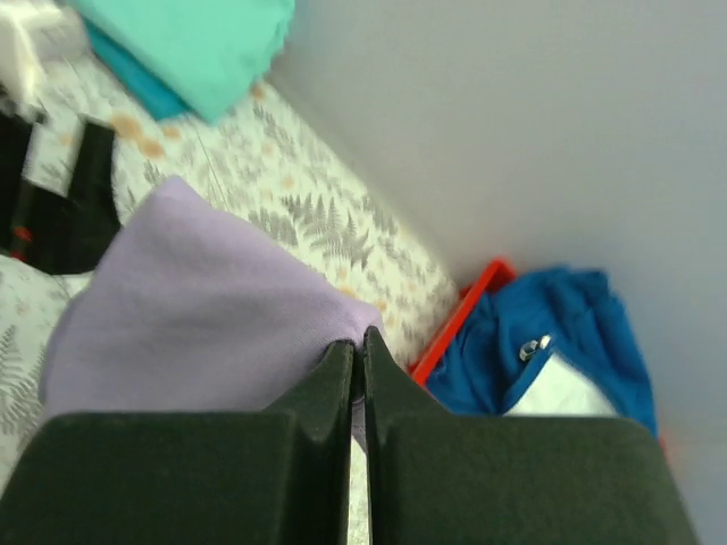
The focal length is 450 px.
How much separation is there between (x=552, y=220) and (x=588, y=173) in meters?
0.083

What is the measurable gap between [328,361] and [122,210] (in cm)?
49.3

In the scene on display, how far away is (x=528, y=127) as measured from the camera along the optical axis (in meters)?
0.563

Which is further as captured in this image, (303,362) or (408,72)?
(408,72)

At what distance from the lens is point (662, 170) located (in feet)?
1.679

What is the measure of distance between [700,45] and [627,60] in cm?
6.1

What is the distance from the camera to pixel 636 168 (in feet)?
1.725

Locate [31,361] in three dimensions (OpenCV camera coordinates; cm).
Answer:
(-31.2, 7.9, 41.4)

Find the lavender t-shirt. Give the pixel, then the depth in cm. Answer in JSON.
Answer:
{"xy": [192, 294], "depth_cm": 16.2}

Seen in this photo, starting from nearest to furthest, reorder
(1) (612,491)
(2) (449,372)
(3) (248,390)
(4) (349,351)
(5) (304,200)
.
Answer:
(1) (612,491) < (4) (349,351) < (3) (248,390) < (2) (449,372) < (5) (304,200)

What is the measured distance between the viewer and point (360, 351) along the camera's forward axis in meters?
0.124

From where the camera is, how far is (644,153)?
512mm

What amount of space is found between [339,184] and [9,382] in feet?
1.555

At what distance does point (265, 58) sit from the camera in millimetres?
616

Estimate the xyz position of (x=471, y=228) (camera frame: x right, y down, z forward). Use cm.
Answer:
(16.8, -7.6, 69.3)

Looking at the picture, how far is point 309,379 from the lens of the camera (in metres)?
0.097

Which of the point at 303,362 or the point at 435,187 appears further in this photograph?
the point at 435,187

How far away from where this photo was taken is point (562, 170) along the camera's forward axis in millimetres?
572
